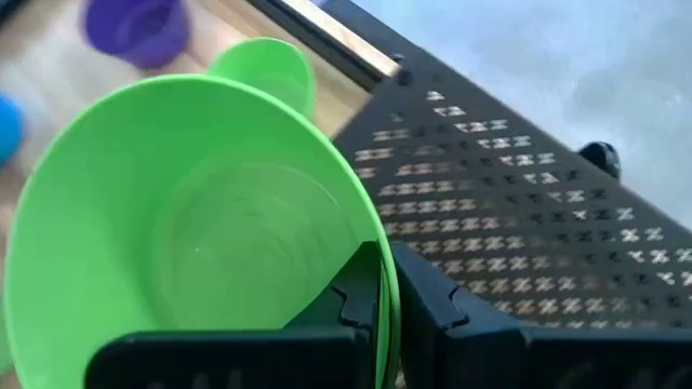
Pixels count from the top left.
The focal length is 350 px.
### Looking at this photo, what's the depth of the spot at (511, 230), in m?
0.189 m

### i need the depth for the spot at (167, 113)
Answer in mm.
116 mm

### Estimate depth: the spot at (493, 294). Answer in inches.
7.2 in

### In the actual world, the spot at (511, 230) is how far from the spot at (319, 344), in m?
0.178 m

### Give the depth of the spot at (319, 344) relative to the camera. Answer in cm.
3.4 cm

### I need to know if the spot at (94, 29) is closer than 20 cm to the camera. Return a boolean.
False

